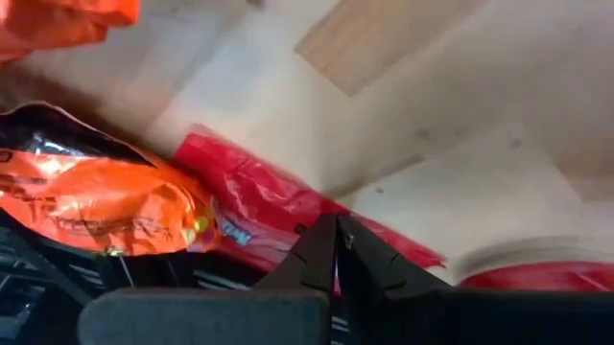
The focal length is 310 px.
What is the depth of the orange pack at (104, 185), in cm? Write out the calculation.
Physical span ≈ 2.8 cm
Edge pixels: (74, 245), (126, 144)
Span in the image = sqrt((126 - 74)^2 + (245 - 144)^2) = 114 px
Distance = focal length * physical span / span in the image = 310 * 2.8 / 114 = 7.6 cm
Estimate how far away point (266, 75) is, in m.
0.069
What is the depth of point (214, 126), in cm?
8.5
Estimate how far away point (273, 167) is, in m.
0.096
